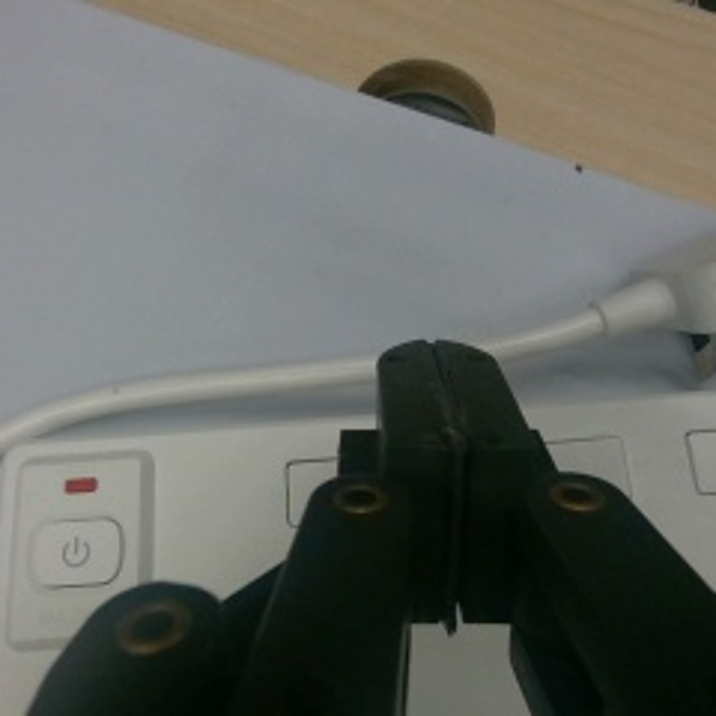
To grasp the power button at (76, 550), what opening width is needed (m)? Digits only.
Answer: 0.013
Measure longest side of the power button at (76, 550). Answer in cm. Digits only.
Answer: 1.9
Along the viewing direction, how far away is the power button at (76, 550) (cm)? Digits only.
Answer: 13.3
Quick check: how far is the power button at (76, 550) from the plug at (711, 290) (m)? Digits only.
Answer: 0.146
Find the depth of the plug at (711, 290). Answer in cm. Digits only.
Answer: 14.1
